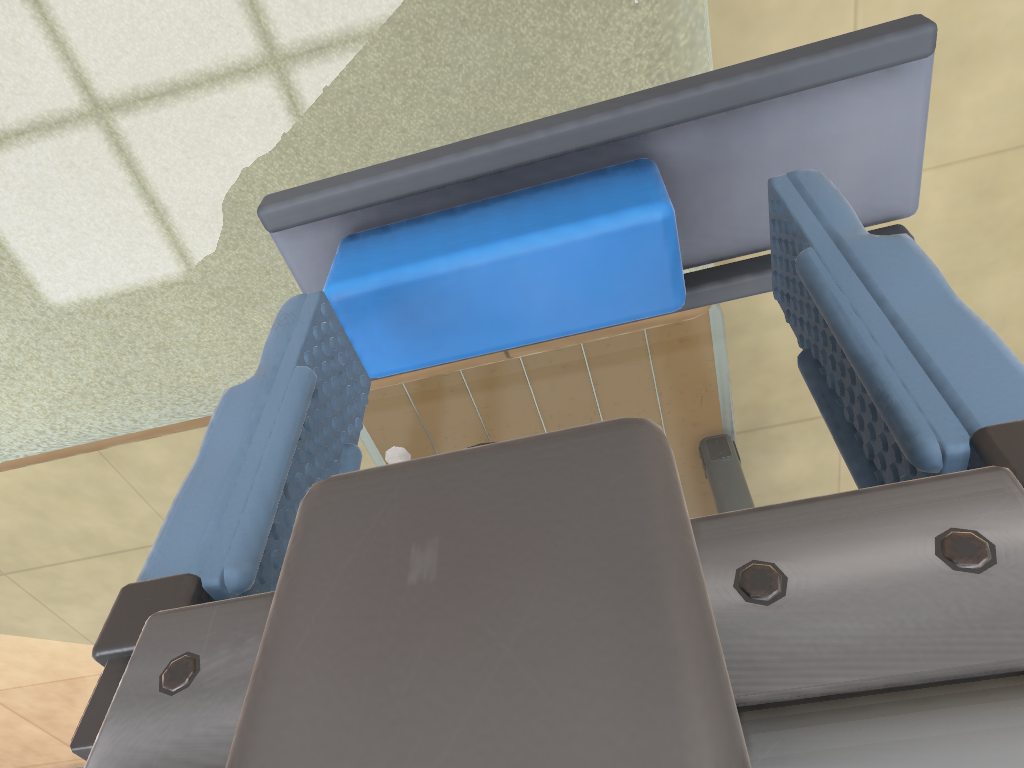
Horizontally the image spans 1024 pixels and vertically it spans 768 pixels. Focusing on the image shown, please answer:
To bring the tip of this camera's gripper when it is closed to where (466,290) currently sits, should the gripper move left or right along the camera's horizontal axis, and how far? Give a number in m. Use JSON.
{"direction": "left", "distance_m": 0.019}

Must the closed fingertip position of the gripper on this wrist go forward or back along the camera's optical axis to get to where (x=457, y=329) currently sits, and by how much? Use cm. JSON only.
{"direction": "forward", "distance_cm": 2.8}

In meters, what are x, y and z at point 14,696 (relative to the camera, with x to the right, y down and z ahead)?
(-1.375, 0.864, 1.964)

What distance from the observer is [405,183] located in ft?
0.597

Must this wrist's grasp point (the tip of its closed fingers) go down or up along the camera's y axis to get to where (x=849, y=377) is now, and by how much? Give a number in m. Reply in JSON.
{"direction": "down", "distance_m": 0.020}

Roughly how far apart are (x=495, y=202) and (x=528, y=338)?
1.46 inches

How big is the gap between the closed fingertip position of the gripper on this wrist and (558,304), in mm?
24

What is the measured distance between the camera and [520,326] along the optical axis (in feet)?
0.605

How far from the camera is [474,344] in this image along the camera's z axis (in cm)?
18.8

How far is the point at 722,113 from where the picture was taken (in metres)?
0.181

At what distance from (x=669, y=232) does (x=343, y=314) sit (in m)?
0.083

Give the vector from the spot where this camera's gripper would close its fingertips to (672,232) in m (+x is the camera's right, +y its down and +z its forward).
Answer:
(0.030, -0.015, 0.011)

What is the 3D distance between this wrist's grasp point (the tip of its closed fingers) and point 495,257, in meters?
0.021

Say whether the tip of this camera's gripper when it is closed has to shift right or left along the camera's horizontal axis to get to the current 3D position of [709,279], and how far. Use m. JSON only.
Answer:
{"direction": "right", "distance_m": 0.049}

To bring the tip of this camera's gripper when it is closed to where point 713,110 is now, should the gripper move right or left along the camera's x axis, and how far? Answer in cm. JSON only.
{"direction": "right", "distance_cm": 4.0}

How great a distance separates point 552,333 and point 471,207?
40 millimetres

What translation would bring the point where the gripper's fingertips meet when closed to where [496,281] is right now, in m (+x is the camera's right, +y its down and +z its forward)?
(-0.012, -0.005, 0.019)

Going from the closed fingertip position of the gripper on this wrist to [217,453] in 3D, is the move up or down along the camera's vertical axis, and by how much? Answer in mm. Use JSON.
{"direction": "down", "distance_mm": 33}

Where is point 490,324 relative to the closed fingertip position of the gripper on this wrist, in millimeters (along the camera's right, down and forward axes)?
(-14, 5, 27)

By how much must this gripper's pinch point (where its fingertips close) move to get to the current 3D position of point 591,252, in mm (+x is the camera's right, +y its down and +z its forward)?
(11, -11, 14)
